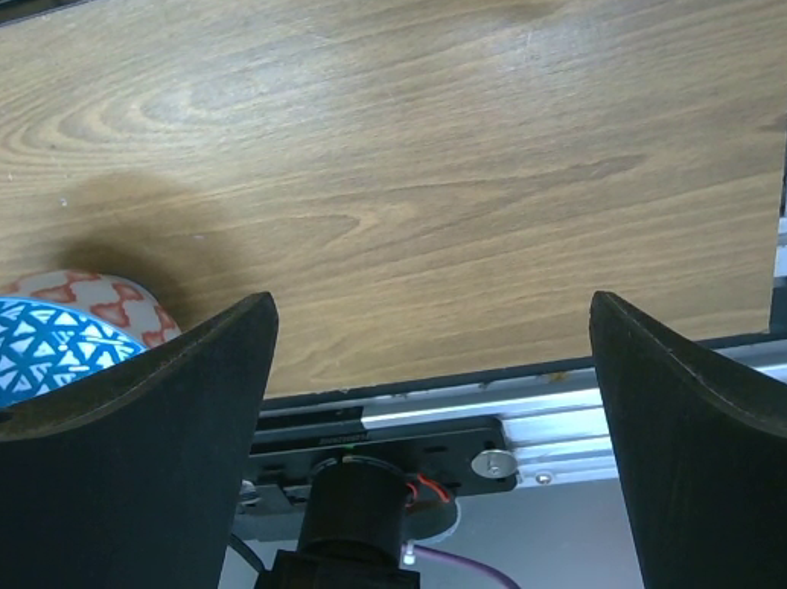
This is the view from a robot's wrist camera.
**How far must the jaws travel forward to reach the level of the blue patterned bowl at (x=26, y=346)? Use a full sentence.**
Along the tool axis, the blue patterned bowl at (x=26, y=346) sits beyond the tool tip by 0.054 m.

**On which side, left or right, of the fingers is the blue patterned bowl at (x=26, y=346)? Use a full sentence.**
The blue patterned bowl at (x=26, y=346) lies to the gripper's left.

